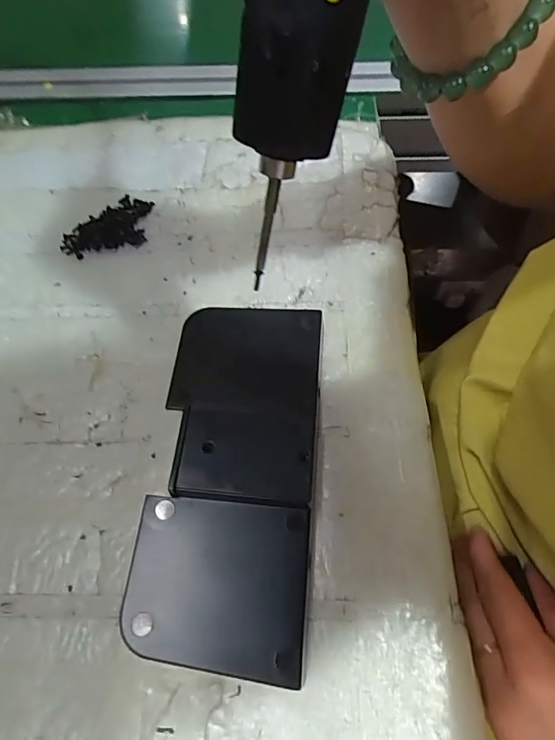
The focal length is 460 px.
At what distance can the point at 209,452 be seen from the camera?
0.196m

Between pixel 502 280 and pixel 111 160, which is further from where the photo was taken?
pixel 502 280

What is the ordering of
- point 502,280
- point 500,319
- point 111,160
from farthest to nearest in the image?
point 502,280 > point 111,160 > point 500,319

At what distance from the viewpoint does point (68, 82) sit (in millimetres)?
382

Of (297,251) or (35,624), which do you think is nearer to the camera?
(35,624)

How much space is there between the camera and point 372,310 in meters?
0.263

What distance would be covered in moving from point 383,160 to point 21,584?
0.332 m

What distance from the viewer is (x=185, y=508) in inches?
7.70

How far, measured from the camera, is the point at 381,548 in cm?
20.5

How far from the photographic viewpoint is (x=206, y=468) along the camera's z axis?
0.634ft

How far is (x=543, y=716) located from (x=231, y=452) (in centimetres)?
15.8

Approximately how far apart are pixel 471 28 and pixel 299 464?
0.576 feet

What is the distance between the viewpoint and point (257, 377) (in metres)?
0.222

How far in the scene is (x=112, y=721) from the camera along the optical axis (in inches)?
7.05

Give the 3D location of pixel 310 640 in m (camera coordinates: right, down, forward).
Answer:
(0.014, 0.113, 0.190)

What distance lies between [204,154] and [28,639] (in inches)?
11.96

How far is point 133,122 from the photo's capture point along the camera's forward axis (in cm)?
34.3

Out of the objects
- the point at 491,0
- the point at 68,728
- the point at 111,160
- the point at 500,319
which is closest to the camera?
the point at 491,0

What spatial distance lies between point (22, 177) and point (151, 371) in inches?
7.28

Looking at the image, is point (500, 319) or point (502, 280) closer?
point (500, 319)

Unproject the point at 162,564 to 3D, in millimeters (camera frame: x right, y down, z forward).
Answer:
(-47, 79, 186)

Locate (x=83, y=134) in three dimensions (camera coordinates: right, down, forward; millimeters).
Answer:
(-143, -173, 337)
